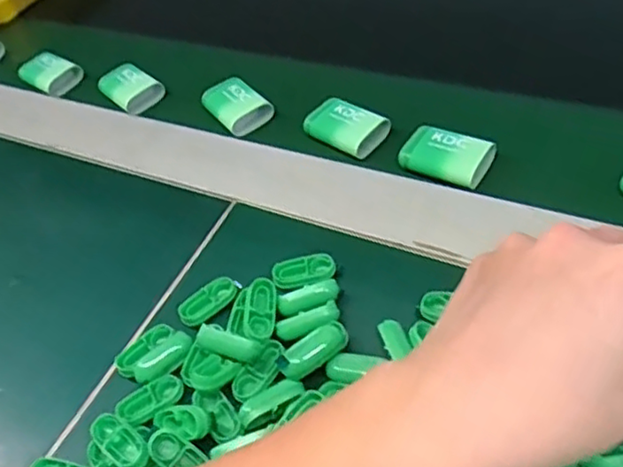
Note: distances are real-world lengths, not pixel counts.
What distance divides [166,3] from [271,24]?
0.248 metres

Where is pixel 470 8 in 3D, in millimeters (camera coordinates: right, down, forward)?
(308, -437, 1285)

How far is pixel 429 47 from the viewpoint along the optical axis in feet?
4.320

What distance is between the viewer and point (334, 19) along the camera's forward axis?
1201 millimetres

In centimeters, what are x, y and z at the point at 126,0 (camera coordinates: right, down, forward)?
(-23.5, -29.5, 83.9)

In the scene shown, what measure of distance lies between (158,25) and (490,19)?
2.260 ft

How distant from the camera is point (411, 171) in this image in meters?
0.407

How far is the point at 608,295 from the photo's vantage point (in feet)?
0.687

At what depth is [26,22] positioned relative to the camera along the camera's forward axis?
68.1cm

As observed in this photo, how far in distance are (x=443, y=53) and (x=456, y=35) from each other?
41 millimetres

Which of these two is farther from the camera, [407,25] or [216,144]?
[407,25]

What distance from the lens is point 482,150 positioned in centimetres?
39.1

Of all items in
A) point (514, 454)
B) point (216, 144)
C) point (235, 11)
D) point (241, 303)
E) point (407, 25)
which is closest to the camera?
point (514, 454)

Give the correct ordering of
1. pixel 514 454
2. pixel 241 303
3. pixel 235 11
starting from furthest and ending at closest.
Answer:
1. pixel 235 11
2. pixel 241 303
3. pixel 514 454

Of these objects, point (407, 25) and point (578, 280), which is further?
point (407, 25)

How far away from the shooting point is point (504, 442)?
0.204 meters

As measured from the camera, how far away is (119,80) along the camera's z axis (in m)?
0.518

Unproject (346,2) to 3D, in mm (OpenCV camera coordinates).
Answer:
(63, -418, 1195)

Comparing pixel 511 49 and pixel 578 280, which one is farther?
pixel 511 49

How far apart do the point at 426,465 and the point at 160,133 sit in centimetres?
34.7

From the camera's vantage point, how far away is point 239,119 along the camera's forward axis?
46.5 centimetres

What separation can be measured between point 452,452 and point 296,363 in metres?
0.120

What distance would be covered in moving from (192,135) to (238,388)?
220 millimetres
